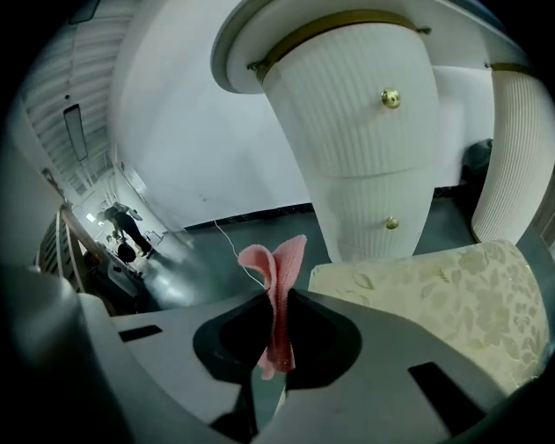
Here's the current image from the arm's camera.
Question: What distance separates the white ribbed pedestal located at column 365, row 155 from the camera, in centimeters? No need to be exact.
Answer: Approximately 16 cm.

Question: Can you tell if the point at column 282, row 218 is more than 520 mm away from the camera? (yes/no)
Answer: Yes.

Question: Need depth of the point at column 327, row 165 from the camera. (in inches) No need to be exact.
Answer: Somewhere near 9 in.

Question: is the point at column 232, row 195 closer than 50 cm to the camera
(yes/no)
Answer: No.

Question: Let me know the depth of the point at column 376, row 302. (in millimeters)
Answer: About 102 mm.

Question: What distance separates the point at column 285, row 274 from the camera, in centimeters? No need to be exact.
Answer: The depth is 10 cm.

